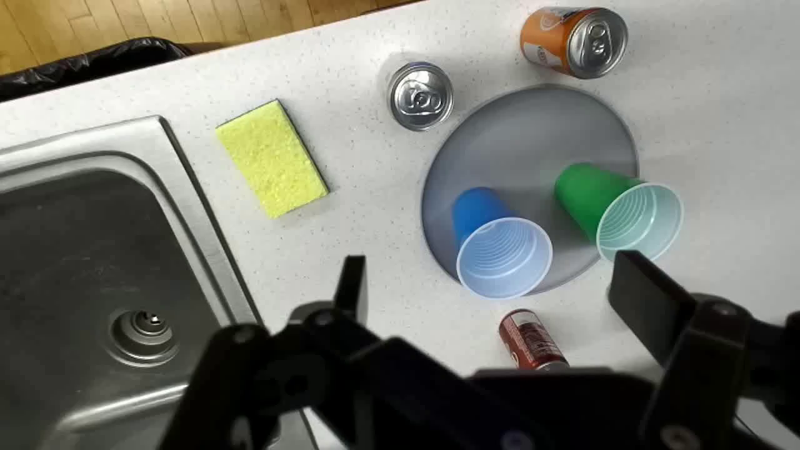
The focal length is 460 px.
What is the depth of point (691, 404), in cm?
7.8
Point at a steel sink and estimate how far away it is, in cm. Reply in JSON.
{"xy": [125, 139], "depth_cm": 45.5}
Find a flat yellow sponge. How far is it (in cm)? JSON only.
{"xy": [273, 160], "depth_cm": 46.7}
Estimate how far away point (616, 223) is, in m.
0.487
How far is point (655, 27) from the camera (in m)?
0.480
